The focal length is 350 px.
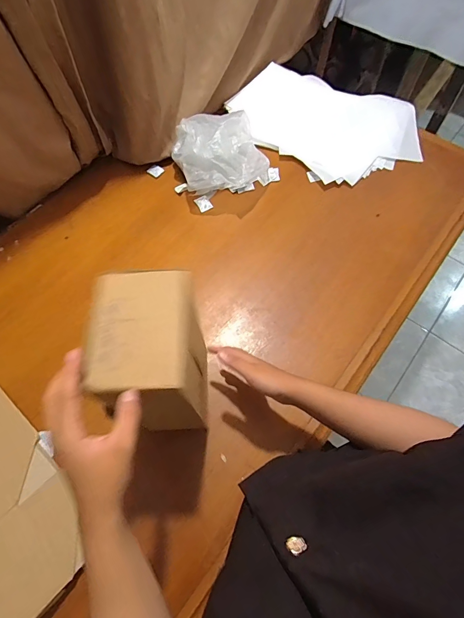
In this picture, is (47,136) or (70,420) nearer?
(70,420)

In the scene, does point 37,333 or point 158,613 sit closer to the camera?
point 158,613

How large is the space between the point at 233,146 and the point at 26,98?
1.219 feet

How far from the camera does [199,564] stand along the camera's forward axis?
50.3cm

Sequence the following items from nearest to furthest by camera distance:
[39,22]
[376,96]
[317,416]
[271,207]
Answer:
1. [317,416]
2. [39,22]
3. [271,207]
4. [376,96]

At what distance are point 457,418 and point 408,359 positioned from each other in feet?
0.884

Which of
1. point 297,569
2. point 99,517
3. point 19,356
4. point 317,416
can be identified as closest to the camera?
point 297,569

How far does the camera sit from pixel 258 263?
71.5cm

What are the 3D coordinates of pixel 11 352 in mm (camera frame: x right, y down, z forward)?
(-406, 80, 640)

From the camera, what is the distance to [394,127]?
829 millimetres

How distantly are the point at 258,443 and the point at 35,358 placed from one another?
1.409 ft

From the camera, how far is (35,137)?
0.650m

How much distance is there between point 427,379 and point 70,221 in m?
1.309

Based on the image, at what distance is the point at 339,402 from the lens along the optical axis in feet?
1.431

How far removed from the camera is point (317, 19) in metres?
1.027

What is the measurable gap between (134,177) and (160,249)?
8.21 inches

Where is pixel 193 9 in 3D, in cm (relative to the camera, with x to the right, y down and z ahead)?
(-7.4, -58.1, 67.4)

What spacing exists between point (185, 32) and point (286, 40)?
0.399 meters

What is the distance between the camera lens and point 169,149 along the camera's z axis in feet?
2.577

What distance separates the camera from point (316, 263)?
71.3cm

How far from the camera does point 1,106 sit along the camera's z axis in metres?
0.577

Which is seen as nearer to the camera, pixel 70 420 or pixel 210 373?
pixel 70 420

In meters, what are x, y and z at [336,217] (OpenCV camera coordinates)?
(0.223, -0.195, 0.744)
